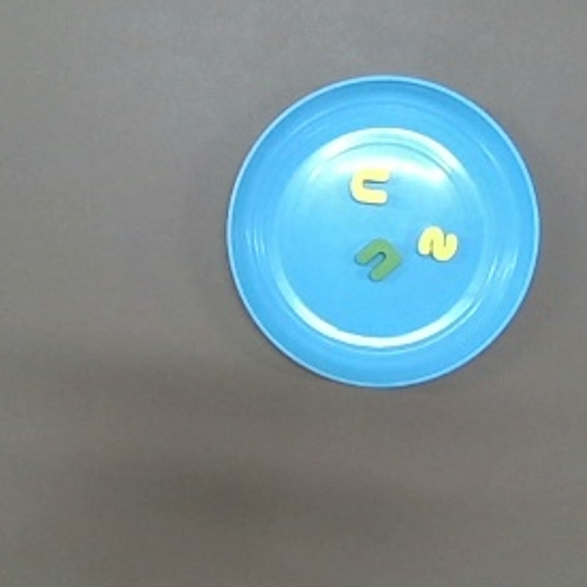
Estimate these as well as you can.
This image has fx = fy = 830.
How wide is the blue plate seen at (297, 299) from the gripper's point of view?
19.9 centimeters
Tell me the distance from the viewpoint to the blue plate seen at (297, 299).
54.6 centimeters
